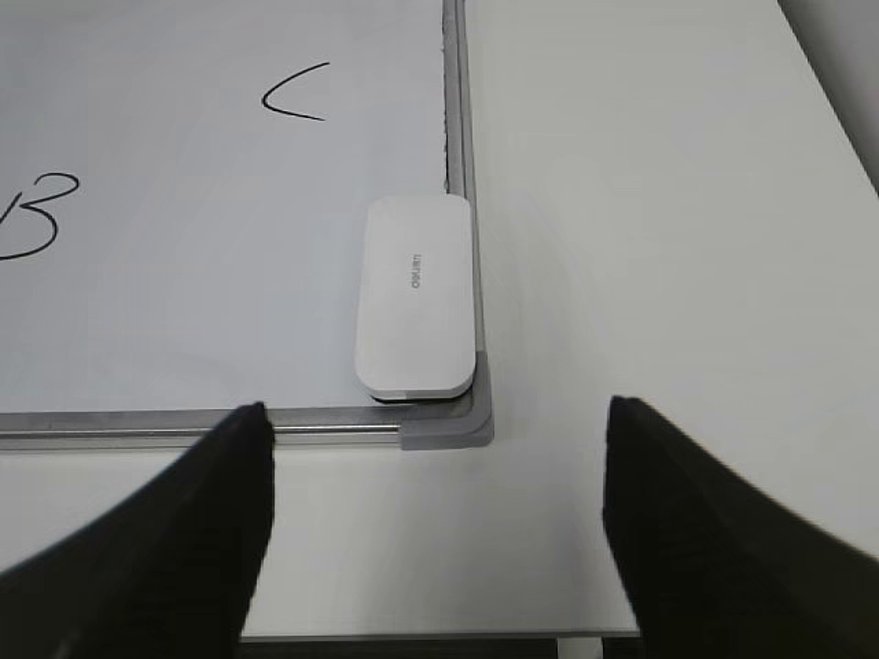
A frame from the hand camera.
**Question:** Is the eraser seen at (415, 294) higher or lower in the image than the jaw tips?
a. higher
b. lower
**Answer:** a

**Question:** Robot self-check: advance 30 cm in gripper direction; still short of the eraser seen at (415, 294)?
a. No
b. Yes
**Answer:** a

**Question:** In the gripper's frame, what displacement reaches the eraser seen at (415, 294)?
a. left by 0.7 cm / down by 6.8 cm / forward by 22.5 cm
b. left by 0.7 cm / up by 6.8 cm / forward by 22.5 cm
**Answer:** a

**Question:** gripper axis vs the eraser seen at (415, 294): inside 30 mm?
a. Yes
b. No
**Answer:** b

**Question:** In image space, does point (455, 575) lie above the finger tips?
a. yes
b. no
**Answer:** b

